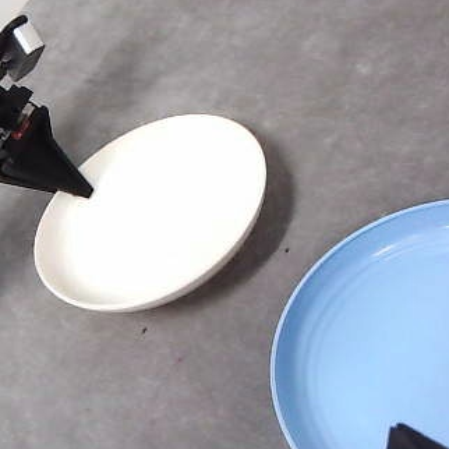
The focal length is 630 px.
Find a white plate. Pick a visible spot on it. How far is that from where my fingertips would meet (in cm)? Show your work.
Where the fingertips would meet: pixel (161, 445), depth ≈ 12.3 cm
White plate: pixel (170, 209), depth ≈ 50.8 cm
Ahead = object depth - fingertip depth = 50.8 - 12.3 = 38.5 cm
Right of the fingertips ≈ 1.1 cm
Down from the fingertips ≈ -9.9 cm
Straight-line distance = √(ahead² + right² + down²) = √(38.5² + 1.1² + (-9.9)²) = 39.8 cm
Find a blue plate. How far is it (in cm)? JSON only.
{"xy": [441, 321], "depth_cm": 36.4}
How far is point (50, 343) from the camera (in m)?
0.51
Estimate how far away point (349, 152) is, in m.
0.46
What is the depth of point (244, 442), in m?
0.39
